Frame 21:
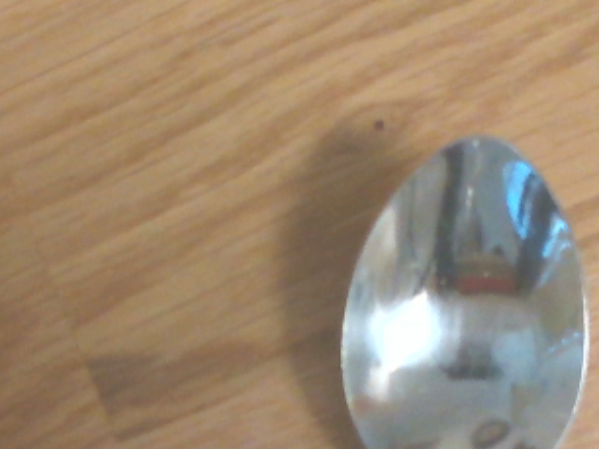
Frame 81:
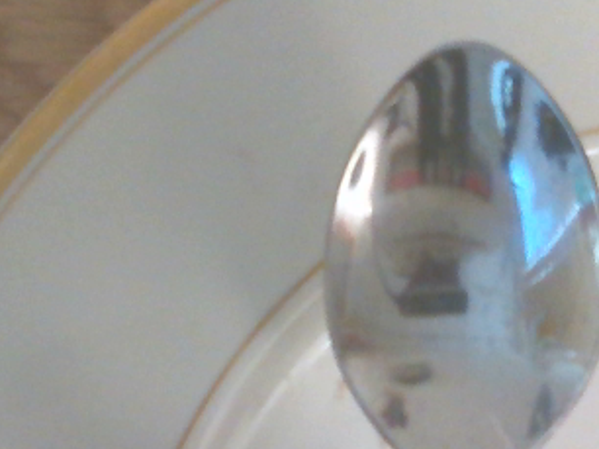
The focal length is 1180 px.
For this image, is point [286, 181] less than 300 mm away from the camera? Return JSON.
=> {"answer": true}
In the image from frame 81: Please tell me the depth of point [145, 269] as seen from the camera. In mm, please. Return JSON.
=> {"answer_mm": 169}
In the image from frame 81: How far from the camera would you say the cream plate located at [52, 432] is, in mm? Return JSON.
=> {"answer_mm": 164}
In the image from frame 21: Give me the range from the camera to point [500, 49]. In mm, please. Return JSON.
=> {"answer_mm": 186}
